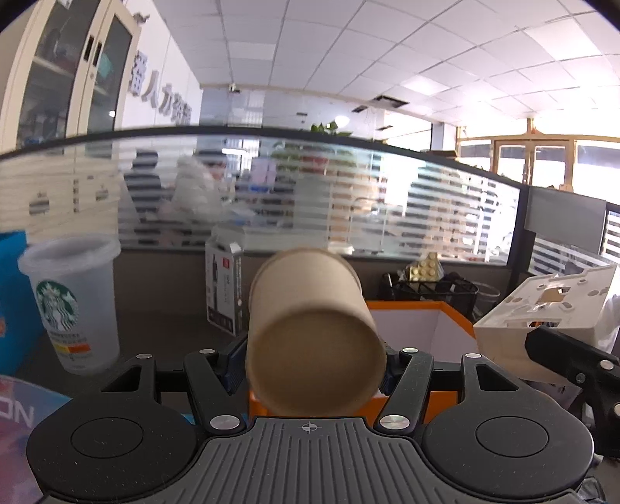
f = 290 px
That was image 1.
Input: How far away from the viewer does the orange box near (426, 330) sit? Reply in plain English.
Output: Close to 1.4 feet.
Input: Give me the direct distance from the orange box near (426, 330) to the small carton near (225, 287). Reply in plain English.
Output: Just about 1.1 feet.
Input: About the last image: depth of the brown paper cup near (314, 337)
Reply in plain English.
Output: Estimated at 0.3 feet.
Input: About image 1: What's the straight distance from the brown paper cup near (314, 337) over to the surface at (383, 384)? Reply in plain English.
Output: Looks like 0.1 feet.
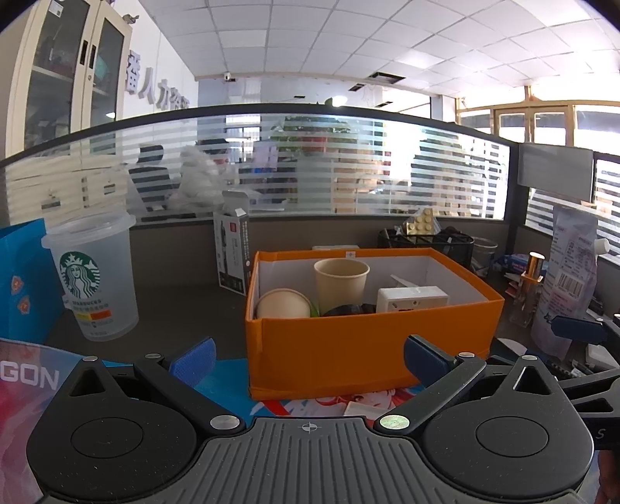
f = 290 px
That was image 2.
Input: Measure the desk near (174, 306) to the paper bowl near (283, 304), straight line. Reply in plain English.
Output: I get 0.8 feet.
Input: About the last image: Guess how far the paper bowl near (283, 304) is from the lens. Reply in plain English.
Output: 1.1 feet.
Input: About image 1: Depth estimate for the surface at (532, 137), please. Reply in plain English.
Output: That's 10.3 feet.
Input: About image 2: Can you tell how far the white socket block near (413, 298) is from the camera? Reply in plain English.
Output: It's 1.0 feet away.
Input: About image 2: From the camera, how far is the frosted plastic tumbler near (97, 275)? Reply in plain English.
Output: Roughly 1.0 feet from the viewpoint.
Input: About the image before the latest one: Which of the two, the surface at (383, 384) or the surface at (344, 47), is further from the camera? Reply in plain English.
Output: Looks like the surface at (344, 47).
